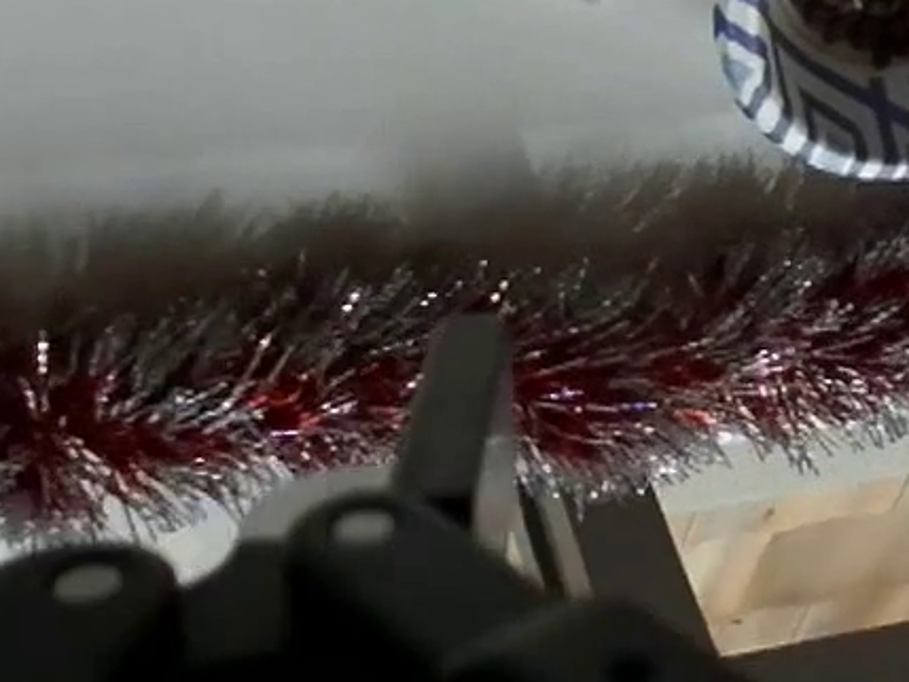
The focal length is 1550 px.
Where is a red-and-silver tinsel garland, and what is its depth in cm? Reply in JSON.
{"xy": [759, 306], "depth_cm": 52.3}
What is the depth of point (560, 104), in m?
0.470
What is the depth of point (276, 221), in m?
0.468
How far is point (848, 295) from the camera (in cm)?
53.2
